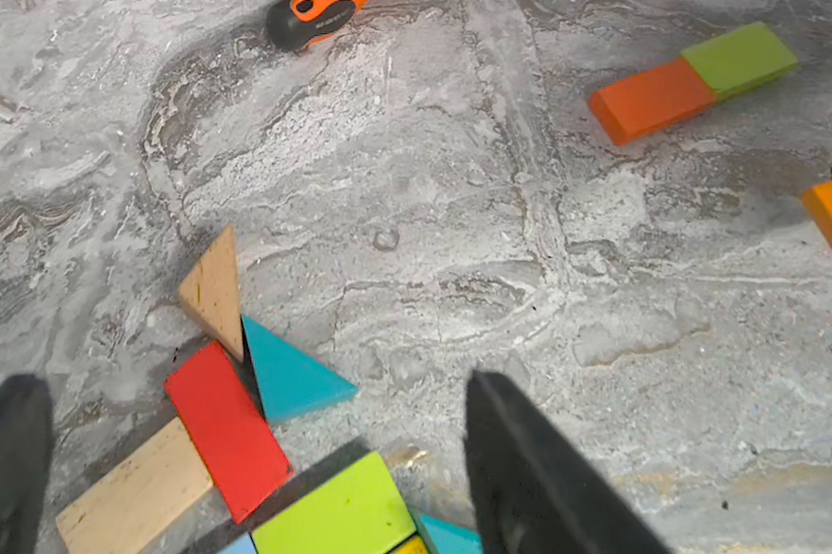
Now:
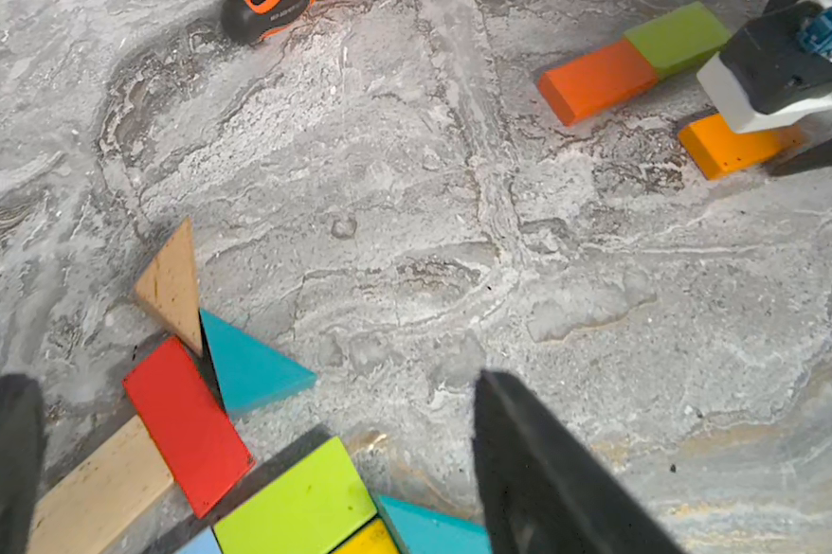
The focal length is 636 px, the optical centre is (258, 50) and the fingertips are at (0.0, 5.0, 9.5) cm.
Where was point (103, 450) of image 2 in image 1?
[144, 449]
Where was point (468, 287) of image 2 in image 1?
[512, 306]
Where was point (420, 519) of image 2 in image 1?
[459, 539]
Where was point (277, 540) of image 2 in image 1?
[314, 550]
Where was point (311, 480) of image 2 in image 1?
[350, 492]
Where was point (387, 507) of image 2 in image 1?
[426, 525]
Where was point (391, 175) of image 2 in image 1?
[435, 189]
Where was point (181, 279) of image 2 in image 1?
[223, 284]
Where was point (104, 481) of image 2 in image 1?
[145, 480]
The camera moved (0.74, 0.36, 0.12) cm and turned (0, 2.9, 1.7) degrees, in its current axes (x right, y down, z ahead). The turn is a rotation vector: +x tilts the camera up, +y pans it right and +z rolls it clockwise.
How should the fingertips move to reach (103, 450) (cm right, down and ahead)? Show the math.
Match in image 1: (144, 449)
Lens distortion: small, but non-square pixels can throw off triangulation
Depth by eye ~ 26.7 cm
Right of the camera ~ -6.5 cm
Down from the camera ~ 15.8 cm
Offset = (right, down, depth) - fingertips = (-6.5, 15.8, 26.7) - (0.0, 5.0, 9.5) = (-6.5, 10.8, 17.2) cm
Between the fingers? no
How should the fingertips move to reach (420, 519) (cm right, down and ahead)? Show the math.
Match in image 1: (459, 539)
Lens distortion: small
Corrected for the turn = (459, 539) rotated by (0, -2.9, -1.7) degrees = (438, 526)
Shift in x = 438 - 420 = 18 px
Pixels from centre = 438 - 258 = 180 px
Depth = (focal length * move right - pixels from centre * move ahead) / shift = (636 * 0.74 - 180 * 0.12) / 18 = (470.64 - 21.6) / 18 = 449.04 / 18 = 24.9 cm
Right of the camera ~ 6.3 cm
Down from the camera ~ 17.3 cm
Offset = (right, down, depth) - fingertips = (6.3, 17.3, 24.9) - (0.0, 5.0, 9.5) = (6.3, 12.3, 15.4) cm
Between the fingers? no
